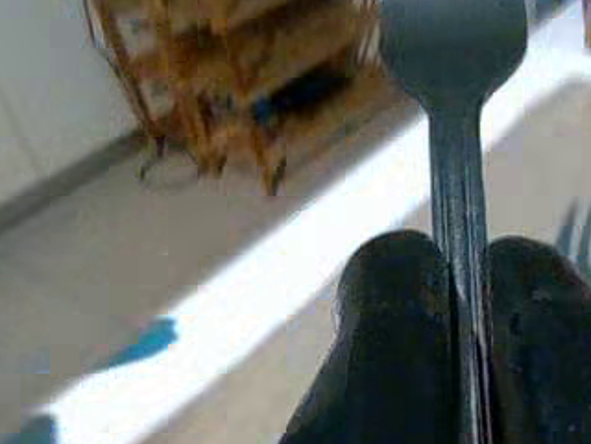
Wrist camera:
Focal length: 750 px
From where the camera is, is pixel x=503, y=250 the more distant one compared to the metal fork at x=451, y=60? -> No
camera to pixel x=407, y=409 longer than camera to pixel x=388, y=36? -> No
Which would the camera see as farther away: pixel x=250, y=439 or pixel x=453, y=108? Answer in a sentence. -> I'd go with pixel x=250, y=439.
distance from pixel x=396, y=280 to the metal fork at x=451, y=60? Tell me briefly. -> Straight line: 0.047 metres.
